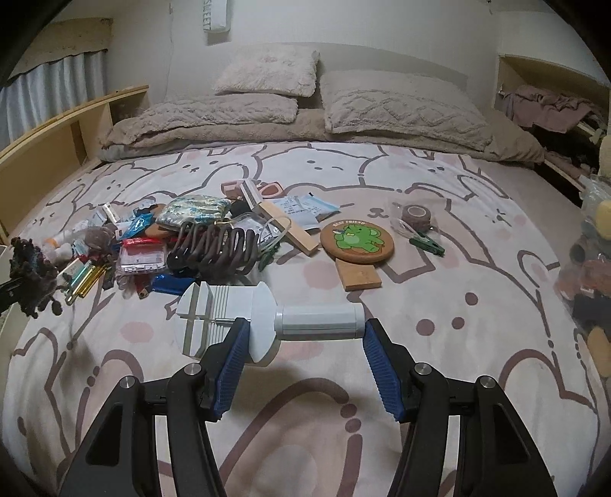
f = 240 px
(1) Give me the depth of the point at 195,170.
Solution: Around 510 mm
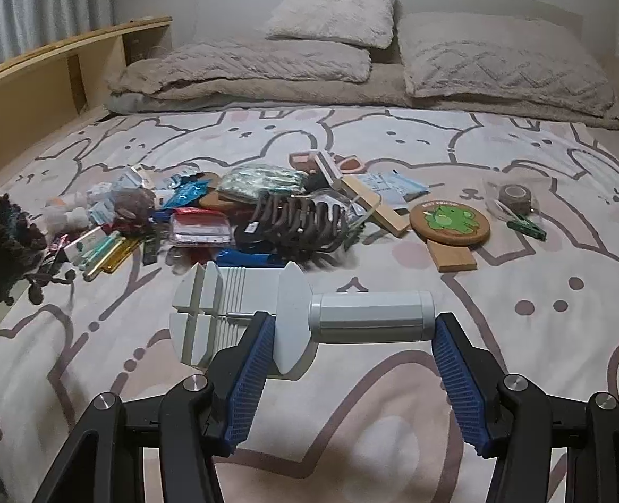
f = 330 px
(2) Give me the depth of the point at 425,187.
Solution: Around 415 mm
